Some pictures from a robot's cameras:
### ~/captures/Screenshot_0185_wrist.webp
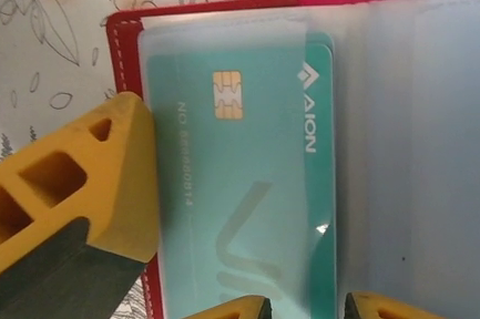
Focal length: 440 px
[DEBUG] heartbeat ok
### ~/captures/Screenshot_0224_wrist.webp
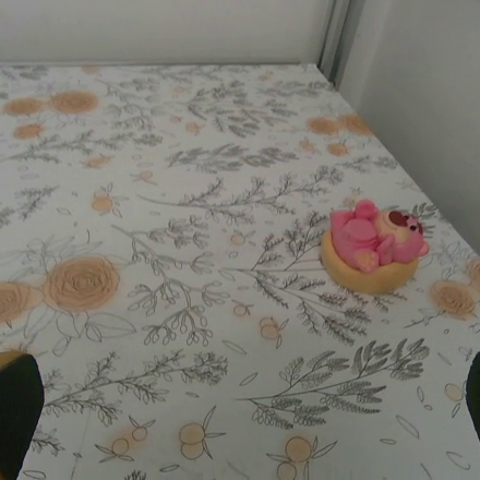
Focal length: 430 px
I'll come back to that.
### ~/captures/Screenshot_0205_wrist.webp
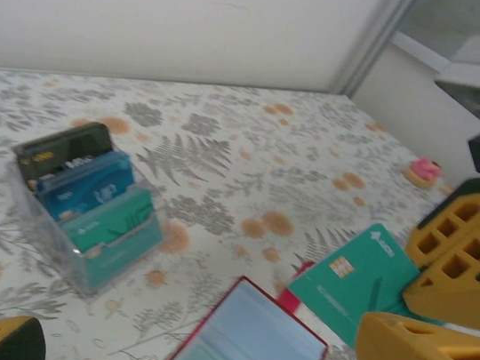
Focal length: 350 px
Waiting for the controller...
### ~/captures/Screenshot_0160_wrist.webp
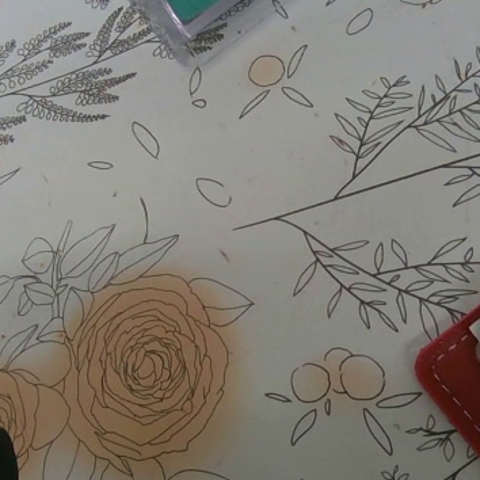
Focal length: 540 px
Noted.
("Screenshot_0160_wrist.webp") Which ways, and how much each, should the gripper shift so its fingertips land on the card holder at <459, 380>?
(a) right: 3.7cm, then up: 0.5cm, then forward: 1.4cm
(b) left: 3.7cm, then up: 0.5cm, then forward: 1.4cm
a
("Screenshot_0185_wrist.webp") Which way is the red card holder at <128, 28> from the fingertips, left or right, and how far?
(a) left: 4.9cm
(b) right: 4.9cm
a
